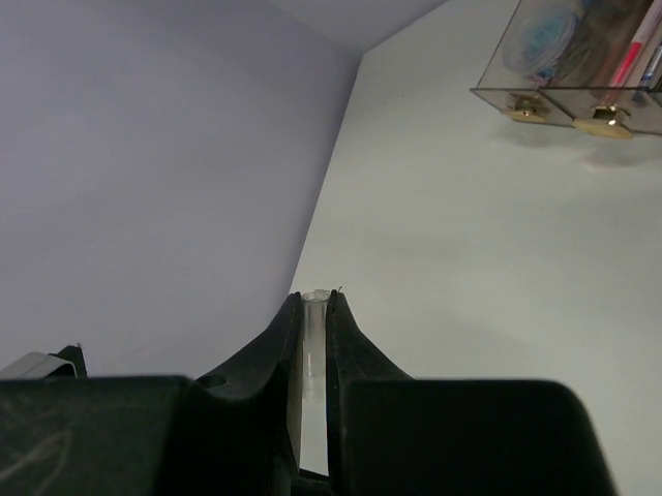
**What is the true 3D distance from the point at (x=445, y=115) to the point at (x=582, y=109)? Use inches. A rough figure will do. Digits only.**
9

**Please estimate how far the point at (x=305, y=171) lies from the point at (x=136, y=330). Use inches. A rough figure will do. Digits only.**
16

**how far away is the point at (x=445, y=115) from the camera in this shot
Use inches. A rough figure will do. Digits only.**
20

